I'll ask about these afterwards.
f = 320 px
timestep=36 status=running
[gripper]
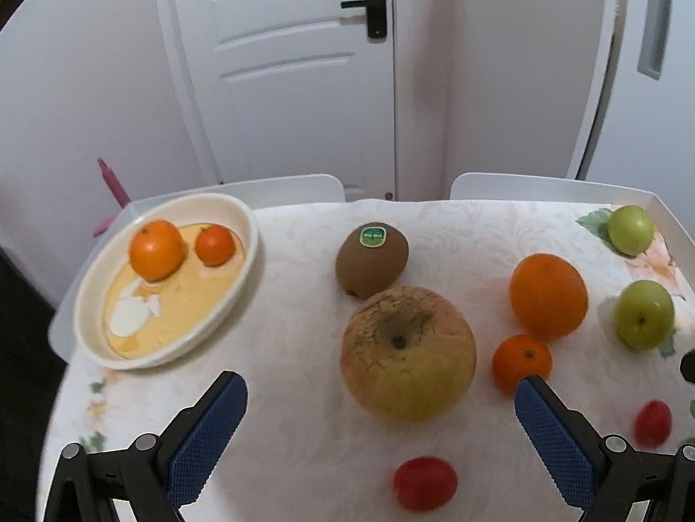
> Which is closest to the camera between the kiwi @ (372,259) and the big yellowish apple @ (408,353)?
the big yellowish apple
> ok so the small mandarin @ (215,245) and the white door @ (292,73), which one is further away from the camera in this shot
the white door
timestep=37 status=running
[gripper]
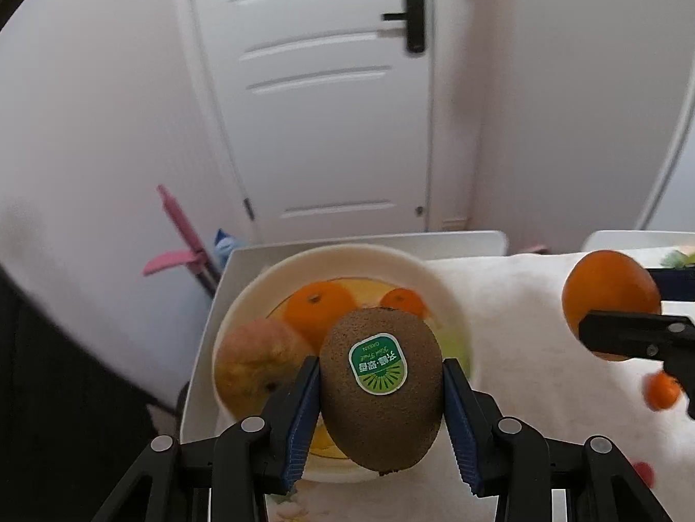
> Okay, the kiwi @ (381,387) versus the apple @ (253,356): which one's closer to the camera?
the kiwi
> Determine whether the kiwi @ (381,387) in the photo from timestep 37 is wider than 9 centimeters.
no
